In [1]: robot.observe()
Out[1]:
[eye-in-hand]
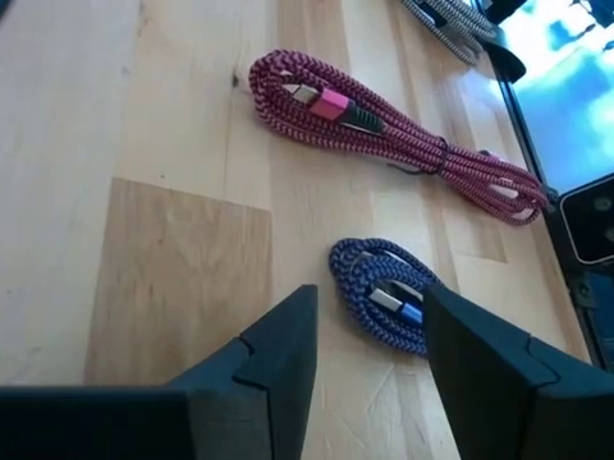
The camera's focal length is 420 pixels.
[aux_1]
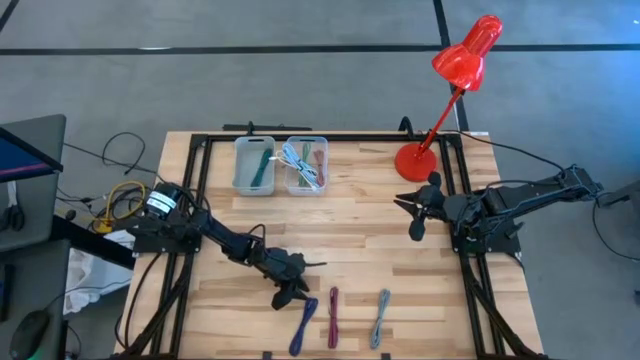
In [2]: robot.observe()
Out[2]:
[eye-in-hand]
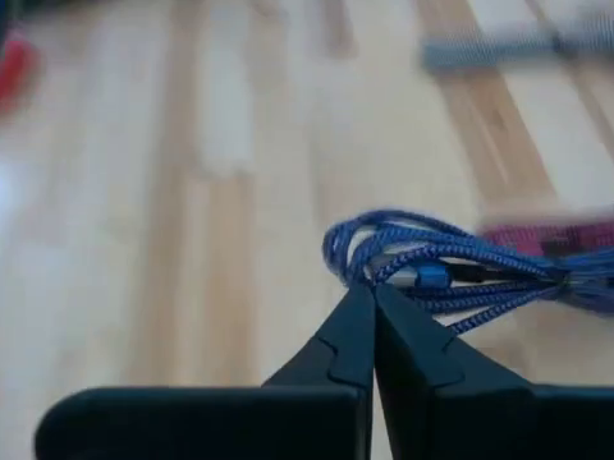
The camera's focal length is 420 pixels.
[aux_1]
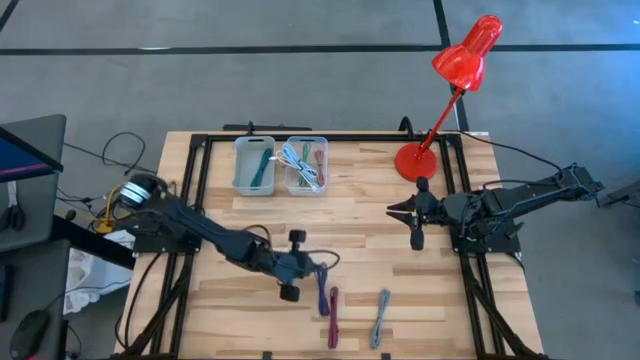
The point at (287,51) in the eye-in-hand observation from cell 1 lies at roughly 143 mm from the camera.
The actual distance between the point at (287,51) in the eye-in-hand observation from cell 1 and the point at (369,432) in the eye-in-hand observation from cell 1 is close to 126 mm.
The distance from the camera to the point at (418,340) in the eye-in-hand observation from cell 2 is 72 mm.
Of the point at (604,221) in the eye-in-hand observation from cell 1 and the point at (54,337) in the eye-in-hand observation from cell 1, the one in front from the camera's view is the point at (54,337) in the eye-in-hand observation from cell 1.
